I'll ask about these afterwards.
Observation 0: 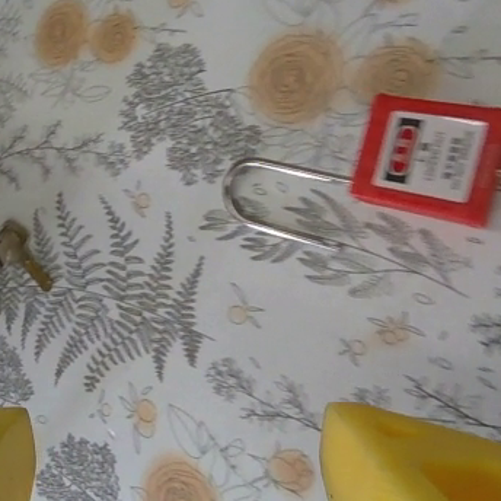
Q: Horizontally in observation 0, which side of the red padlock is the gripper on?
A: Left.
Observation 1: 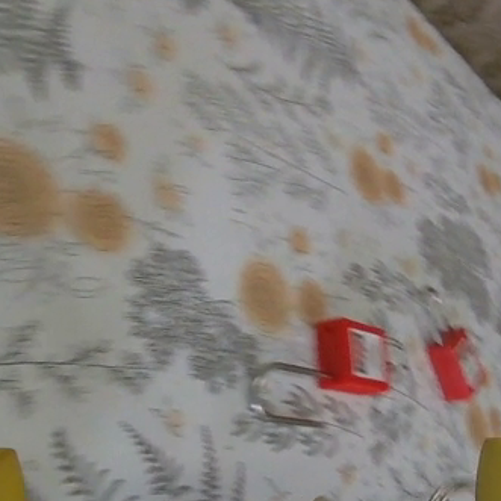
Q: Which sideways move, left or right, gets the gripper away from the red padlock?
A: Left.
